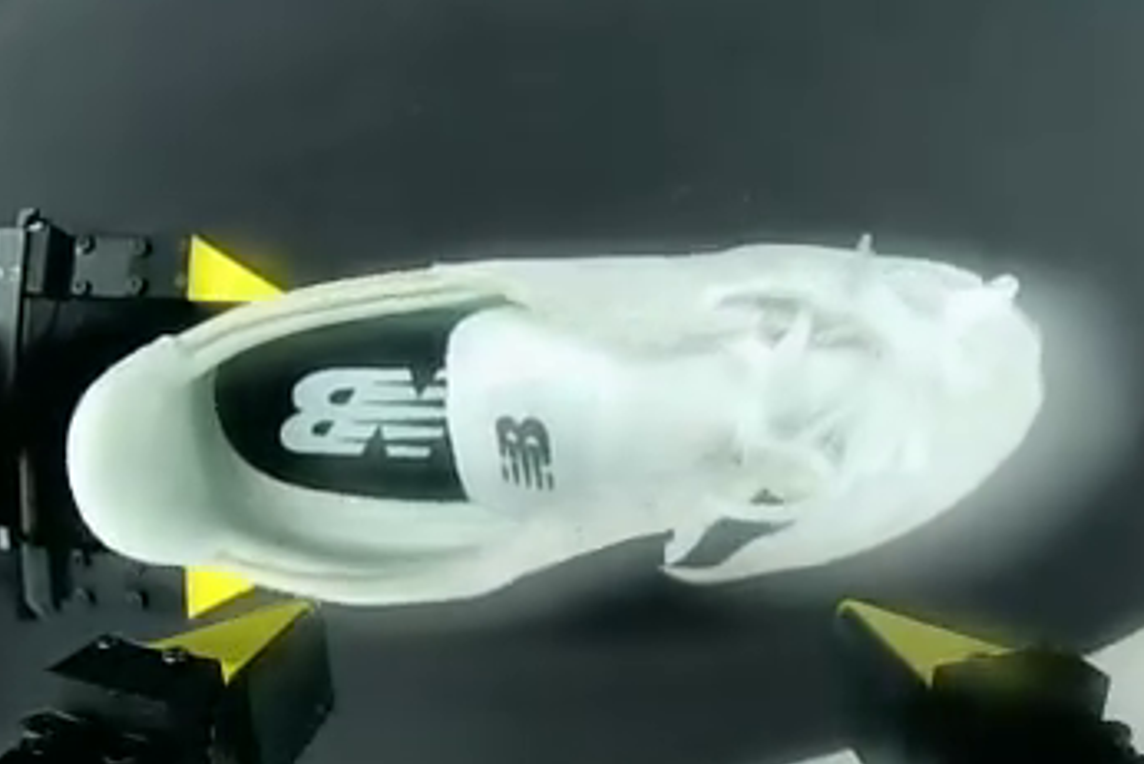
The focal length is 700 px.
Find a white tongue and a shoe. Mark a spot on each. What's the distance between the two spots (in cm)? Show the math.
White tongue: at (570, 421), depth ≈ 15.9 cm
Shoe: at (474, 461), depth ≈ 15.9 cm
Offset across the image ≈ 2.4 cm
Depth offset = 15.9 − 15.9 = 0.0 cm
Distance = √(offset across the image² + depth offset²) = √(2.4² + 0.0²) = 2.4 cm
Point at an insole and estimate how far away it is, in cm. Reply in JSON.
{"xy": [335, 405], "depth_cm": 18.8}
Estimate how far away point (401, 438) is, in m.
0.197
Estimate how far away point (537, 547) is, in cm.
16.7
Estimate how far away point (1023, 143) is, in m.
0.269
